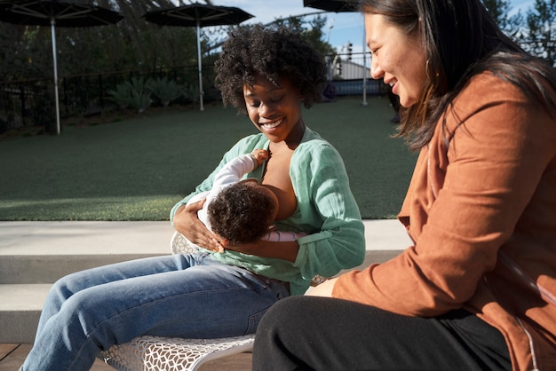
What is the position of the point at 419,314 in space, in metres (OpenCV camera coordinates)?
(0.31, 0.28, 1.29)

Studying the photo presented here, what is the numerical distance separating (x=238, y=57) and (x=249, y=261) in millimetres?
783

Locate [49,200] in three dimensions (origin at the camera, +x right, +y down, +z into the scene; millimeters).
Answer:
(-1973, 126, 5141)

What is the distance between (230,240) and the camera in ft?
6.07

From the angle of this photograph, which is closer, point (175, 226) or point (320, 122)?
point (175, 226)

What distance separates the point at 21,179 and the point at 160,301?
5083 millimetres

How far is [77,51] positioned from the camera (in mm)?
14664

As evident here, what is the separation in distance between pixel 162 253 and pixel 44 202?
6.77 feet

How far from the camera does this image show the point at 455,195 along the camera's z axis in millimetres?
1181

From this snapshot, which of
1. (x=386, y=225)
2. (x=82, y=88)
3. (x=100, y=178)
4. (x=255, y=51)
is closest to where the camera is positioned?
(x=255, y=51)

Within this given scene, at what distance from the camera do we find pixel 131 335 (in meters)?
1.84

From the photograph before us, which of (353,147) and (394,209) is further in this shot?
(353,147)

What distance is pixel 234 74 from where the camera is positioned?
7.58 ft

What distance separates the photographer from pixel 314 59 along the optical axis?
2.29 metres

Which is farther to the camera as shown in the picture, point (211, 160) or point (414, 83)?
point (211, 160)

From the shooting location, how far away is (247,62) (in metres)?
2.22

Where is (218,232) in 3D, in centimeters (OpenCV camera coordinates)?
(-18, 15, 186)

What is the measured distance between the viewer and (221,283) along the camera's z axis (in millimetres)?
2004

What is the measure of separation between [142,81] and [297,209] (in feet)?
40.5

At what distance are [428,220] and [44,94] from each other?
11784 mm

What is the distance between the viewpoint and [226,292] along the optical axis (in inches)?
78.1

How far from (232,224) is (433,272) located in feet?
2.46

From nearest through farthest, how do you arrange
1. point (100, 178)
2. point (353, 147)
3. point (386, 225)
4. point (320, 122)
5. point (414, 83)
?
point (414, 83), point (386, 225), point (100, 178), point (353, 147), point (320, 122)
